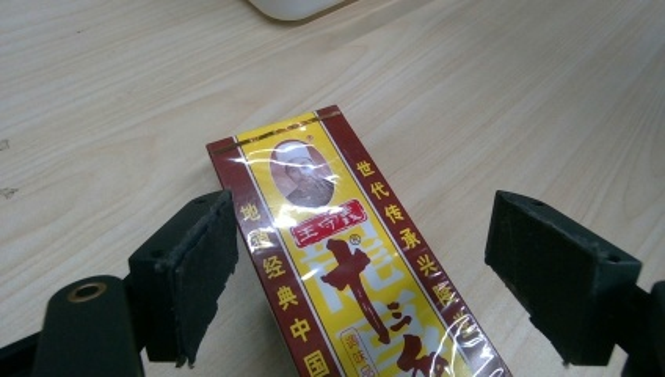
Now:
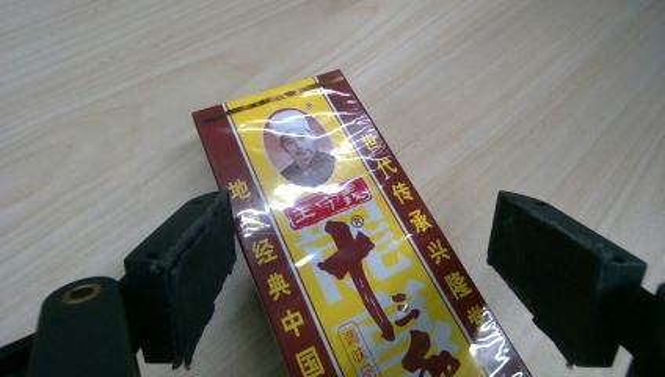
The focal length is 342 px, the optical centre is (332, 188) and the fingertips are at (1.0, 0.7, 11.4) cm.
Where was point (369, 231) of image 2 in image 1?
[365, 248]
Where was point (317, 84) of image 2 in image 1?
[317, 118]
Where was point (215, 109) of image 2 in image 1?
[227, 140]
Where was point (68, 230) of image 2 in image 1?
[91, 251]
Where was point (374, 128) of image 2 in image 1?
[367, 156]
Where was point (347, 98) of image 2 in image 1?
[343, 130]
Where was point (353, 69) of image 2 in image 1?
[347, 102]
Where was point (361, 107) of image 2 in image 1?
[355, 138]
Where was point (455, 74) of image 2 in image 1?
[439, 106]
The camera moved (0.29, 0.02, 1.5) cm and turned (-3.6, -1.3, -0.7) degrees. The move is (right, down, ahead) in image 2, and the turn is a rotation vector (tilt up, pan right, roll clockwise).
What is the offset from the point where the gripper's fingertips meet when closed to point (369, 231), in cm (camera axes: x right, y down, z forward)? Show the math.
Same point in image 1: (365, 248)
Lens distortion: small
Corrected for the turn = (365, 248) rotated by (3.6, 1.3, 0.7) degrees = (372, 227)
Parallax in y = 227 - 231 = -4 px, too small to triangulate
Depth by eye ≈ 10.6 cm
Right of the camera = (x - centre x) · depth / focal length = (369 - 332) · 10.6 / 342 = 1.1 cm
Down from the camera = (y - centre y) · depth / focal length = (231 - 188) · 10.6 / 342 = 1.3 cm
Offset = (right, down, depth) - fingertips = (1.1, 1.3, 10.6) - (1.0, 0.7, 11.4) = (0.1, 0.6, -0.8) cm
Between the fingers? yes
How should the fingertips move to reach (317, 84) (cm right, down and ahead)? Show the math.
Same point in image 1: (317, 118)
Lens distortion: small, but there's too little parallax to triangulate reliably
Depth by eye ≈ 13.0 cm
Right of the camera = (x - centre x) · depth / focal length = (317 - 332) · 13.0 / 342 = -0.6 cm
Down from the camera = (y - centre y) · depth / focal length = (84 - 188) · 13.0 / 342 = -4.0 cm
Offset = (right, down, depth) - fingertips = (-0.6, -4.0, 13.0) - (1.0, 0.7, 11.4) = (-1.6, -4.7, 1.6) cm
Between the fingers? no
